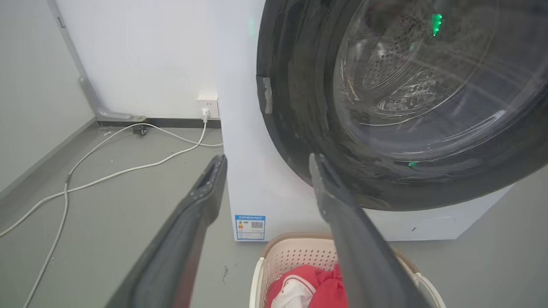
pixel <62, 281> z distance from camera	19.2 in.
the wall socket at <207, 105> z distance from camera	40.0 in.
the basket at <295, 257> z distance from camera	18.5 in.
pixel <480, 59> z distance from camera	12.0 in.
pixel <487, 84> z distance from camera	12.4 in.
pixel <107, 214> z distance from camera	25.6 in.
